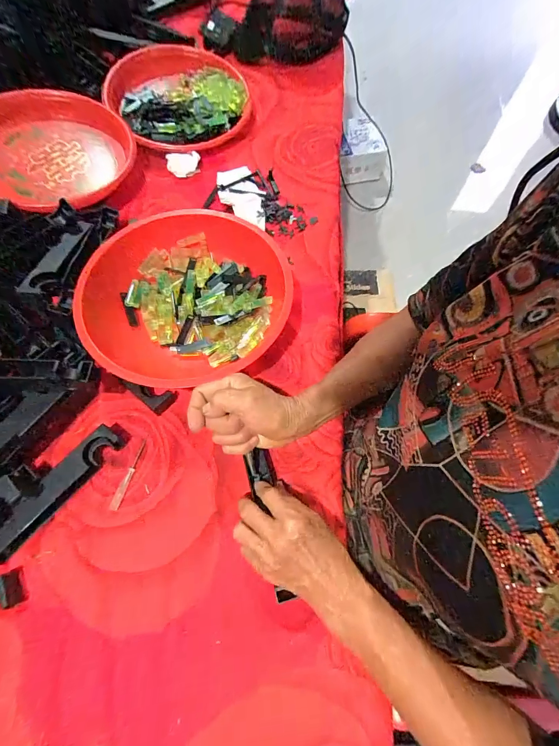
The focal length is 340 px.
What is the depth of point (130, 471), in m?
0.375
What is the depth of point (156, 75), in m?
0.577
